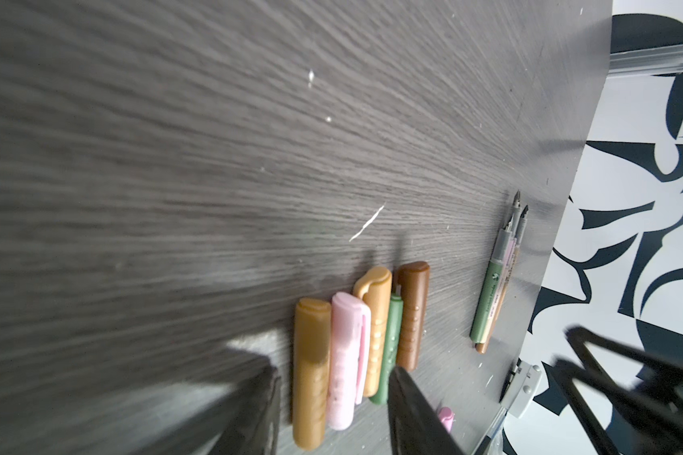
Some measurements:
Which object, the green pen at x=395, y=302 or the pink pen at x=350, y=317, has more distance to the camera? the green pen
the brown pen at x=312, y=310, width
In m, please. 0.013m
What's the camera's distance to the brown pen at x=312, y=310? In m, please. 0.089m
